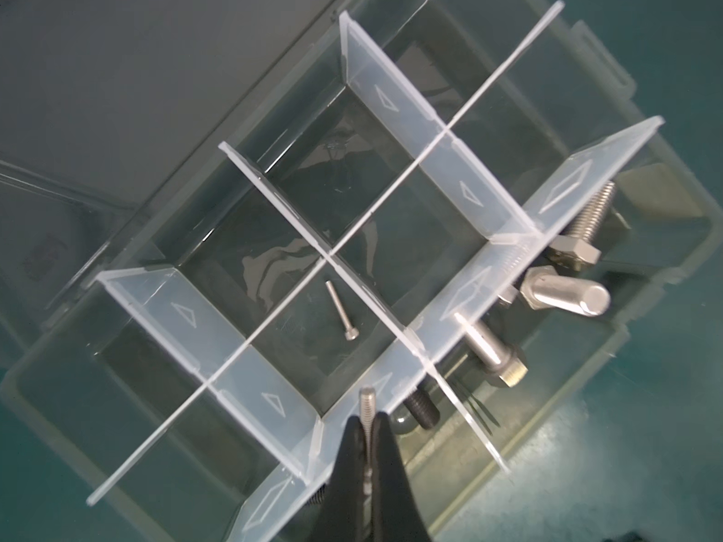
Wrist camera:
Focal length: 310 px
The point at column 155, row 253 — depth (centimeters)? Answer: 16.6 centimeters
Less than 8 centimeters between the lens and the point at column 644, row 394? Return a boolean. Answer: False
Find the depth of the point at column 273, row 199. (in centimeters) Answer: 13.2 centimeters
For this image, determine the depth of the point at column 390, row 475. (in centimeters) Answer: 7.0 centimeters
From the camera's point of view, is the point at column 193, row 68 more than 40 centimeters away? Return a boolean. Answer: False
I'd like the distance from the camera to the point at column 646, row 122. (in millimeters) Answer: 133 millimeters
